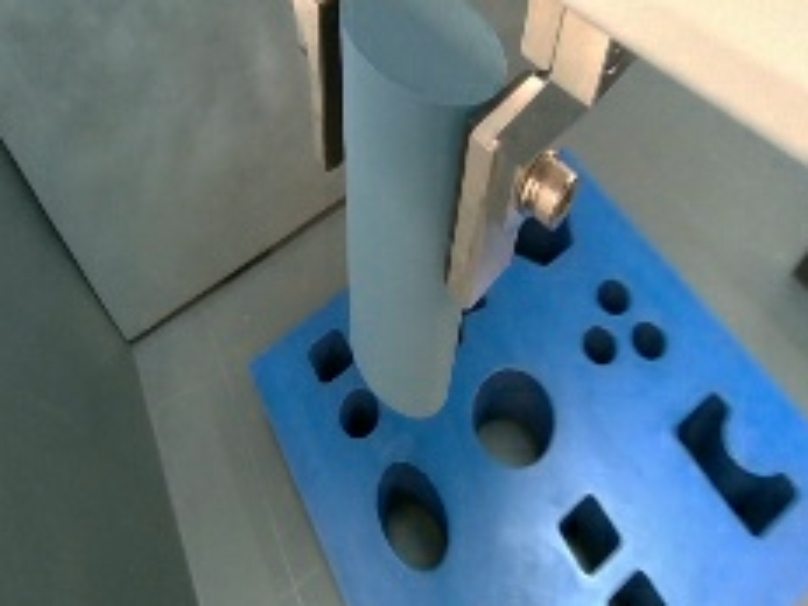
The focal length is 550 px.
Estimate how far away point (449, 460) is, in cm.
28.4
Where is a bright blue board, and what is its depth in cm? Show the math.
Position in the image: (673, 516)
Opposite edges: (348, 603), (772, 385)
Span in pixels = sqrt((772 - 348)^2 + (603 - 385)^2) = 477 px
Actual span ≈ 23.0 cm
Depth = focal length * actual span / span in pixels = 550 * 23.0 / 477 = 26.5 cm
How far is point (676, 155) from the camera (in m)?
0.409
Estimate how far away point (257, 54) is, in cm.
39.1
